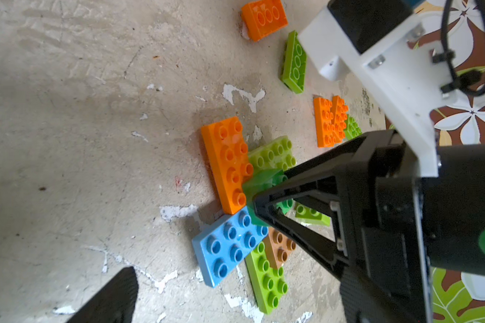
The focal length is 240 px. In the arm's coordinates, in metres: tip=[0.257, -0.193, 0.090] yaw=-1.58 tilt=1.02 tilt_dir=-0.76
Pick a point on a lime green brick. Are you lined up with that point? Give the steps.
Lime green brick: pixel (269, 283)
Where the gripper would land if lowered vertically: (145, 251)
Error right in the image ≈ 0.111 m
Error up in the image ≈ -0.040 m
Image right, in the arm's axes = (cos(yaw), sin(yaw)) = (cos(-1.58), sin(-1.58)) = (-0.009, -1.000)
Image up, in the arm's axes = (-sin(yaw), cos(yaw)) = (1.000, -0.009)
Move = error right * image right + error up * image up = 0.111 * (-0.009, -1.000) + (-0.040) * (1.000, -0.009) = (-0.041, -0.111) m
Target = tip + move = (0.257, -0.193) + (-0.041, -0.111) = (0.216, -0.304) m
Length of the move = sqrt((-0.041)^2 + (-0.111)^2) = 0.118 m
Lined up (within 0.02 m)? 0.118 >= 0.02, so no
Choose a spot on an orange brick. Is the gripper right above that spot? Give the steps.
Orange brick: pixel (225, 145)
Where the gripper would land if lowered vertically: (145, 251)
Error right in the image ≈ 0.048 m
Error up in the image ≈ 0.065 m
Image right, in the arm's axes = (cos(yaw), sin(yaw)) = (cos(-1.58), sin(-1.58)) = (-0.009, -1.000)
Image up, in the arm's axes = (-sin(yaw), cos(yaw)) = (1.000, -0.009)
Move = error right * image right + error up * image up = 0.048 * (-0.009, -1.000) + 0.065 * (1.000, -0.009) = (0.065, -0.049) m
Target = tip + move = (0.257, -0.193) + (0.065, -0.049) = (0.322, -0.242) m
Length of the move = sqrt(0.065^2 + (-0.049)^2) = 0.081 m
Lined up (within 0.02 m)? 0.081 >= 0.02, so no
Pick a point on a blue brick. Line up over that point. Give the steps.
Blue brick: pixel (232, 236)
Where the gripper would land if lowered vertically: (145, 251)
Error right in the image ≈ 0.057 m
Error up in the image ≈ 0.004 m
Image right, in the arm's axes = (cos(yaw), sin(yaw)) = (cos(-1.58), sin(-1.58)) = (-0.009, -1.000)
Image up, in the arm's axes = (-sin(yaw), cos(yaw)) = (1.000, -0.009)
Move = error right * image right + error up * image up = 0.057 * (-0.009, -1.000) + 0.004 * (1.000, -0.009) = (0.003, -0.057) m
Target = tip + move = (0.257, -0.193) + (0.003, -0.057) = (0.260, -0.250) m
Length of the move = sqrt(0.003^2 + (-0.057)^2) = 0.057 m
Lined up to begin with (within 0.02 m)? 0.057 >= 0.02, so no
